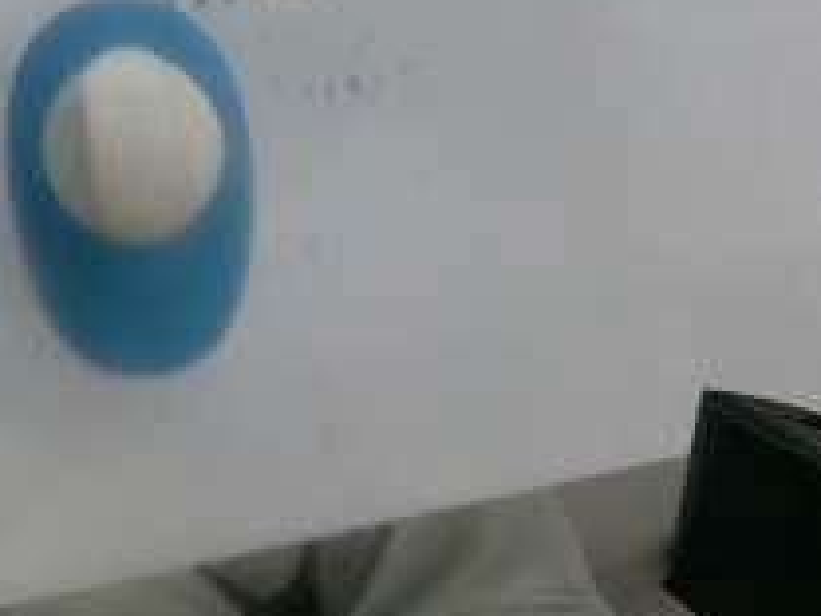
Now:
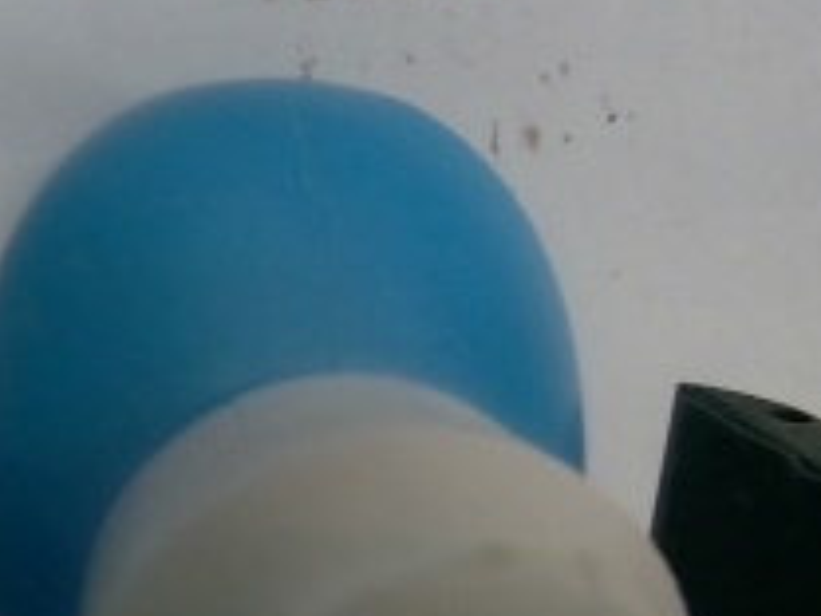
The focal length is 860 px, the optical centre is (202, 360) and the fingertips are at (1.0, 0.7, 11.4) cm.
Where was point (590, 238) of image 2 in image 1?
[403, 148]
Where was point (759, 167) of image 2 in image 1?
[512, 91]
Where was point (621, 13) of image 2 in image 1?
out of view
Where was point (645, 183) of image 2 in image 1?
[435, 108]
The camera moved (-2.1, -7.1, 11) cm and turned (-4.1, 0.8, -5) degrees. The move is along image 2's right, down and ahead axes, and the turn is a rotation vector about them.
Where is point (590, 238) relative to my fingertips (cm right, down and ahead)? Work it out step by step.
Match in image 1: (403, 148)
Lens distortion: small
With the camera's turn undone = (403, 148) rotated by (4.1, -0.8, 5) degrees = (415, 101)
Shift in x = 415 - 590 = -175 px
Pixels from centre = 415 - 202 = 213 px
Depth = (focal length × move right - pixels from centre × move ahead) / shift = (860 × (-2.1) - 213 × 11) / (-175) = (-1806 - 2343) / (-175) = -4149 / (-175) = 23.7 cm
Right of the camera = (x - centre x) × depth / focal length = (590 - 202) × 23.7 / 860 = 10.7 cm
Down from the camera = (y - centre y) × depth / focal length = (238 - 360) × 23.7 / 860 = -3.4 cm
From the fingertips = (right, down, depth) - fingertips = (10.7, -3.4, 23.7) - (1.0, 0.7, 11.4) = (9.7, -4.1, 12.3) cm
If I closed now, would that point be between the fingertips? no
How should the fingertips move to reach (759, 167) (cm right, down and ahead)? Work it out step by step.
Match in image 1: (512, 91)
Lens distortion: small
With the camera's turn undone = (512, 91) rotated by (4.1, -0.8, 5) degrees = (531, 52)
Shift in x = 531 - 759 = -228 px
Pixels from centre = 531 - 202 = 329 px
Depth = (focal length × move right - pixels from centre × move ahead) / shift = (860 × (-2.1) - 329 × 11) / (-228) = (-1806 - 3619) / (-228) = -5425 / (-228) = 23.8 cm
Right of the camera ≈ 15.6 cm
Down from the camera ≈ -5.4 cm
From the fingertips = (right, down, depth) - fingertips = (15.6, -5.4, 23.8) - (1.0, 0.7, 11.4) = (14.6, -6.1, 12.4) cm
If I closed now, would that point be between the fingertips? no
